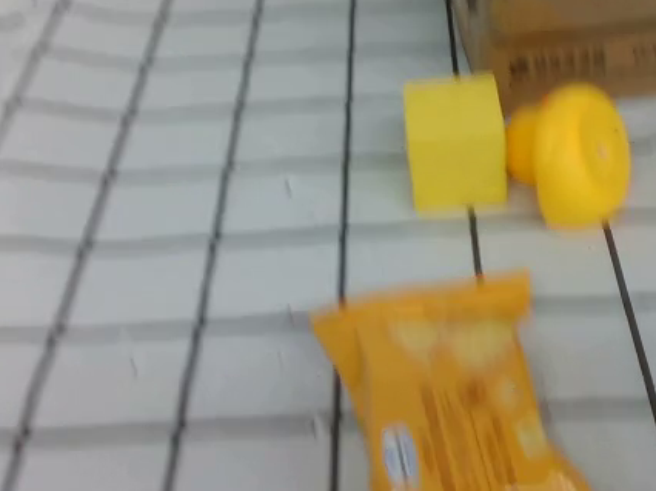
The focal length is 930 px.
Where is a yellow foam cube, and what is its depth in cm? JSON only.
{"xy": [455, 125], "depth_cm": 33.3}
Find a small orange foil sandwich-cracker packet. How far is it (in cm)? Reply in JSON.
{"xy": [428, 359], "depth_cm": 26.5}
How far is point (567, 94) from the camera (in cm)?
33.5
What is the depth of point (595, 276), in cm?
32.1
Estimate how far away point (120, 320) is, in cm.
31.9
